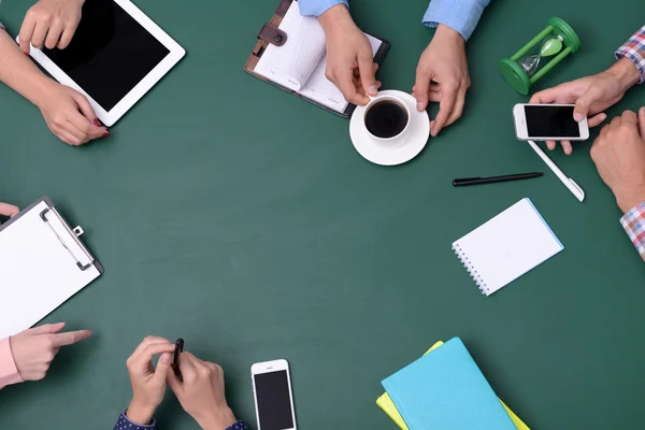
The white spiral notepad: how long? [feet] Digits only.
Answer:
0.5
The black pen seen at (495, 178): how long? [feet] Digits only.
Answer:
0.5
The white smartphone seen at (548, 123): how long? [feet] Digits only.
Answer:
0.4
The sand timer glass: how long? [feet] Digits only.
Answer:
0.4
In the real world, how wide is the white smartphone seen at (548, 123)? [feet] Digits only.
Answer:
0.2
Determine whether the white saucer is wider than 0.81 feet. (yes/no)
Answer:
no
